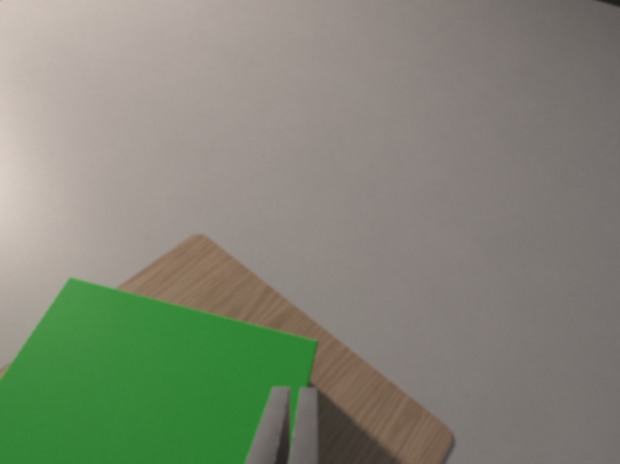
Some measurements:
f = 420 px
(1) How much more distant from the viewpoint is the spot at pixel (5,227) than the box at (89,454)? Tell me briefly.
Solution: 5.0 in.
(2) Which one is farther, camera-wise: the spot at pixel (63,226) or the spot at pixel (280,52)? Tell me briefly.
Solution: The spot at pixel (280,52) is farther.
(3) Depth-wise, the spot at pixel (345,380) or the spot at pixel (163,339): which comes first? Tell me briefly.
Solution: I'd say the spot at pixel (163,339).
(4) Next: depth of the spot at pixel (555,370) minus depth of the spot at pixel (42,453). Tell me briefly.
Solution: 4.5 in behind.
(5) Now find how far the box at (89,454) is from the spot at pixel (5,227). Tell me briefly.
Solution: I'd say 7.6 in.
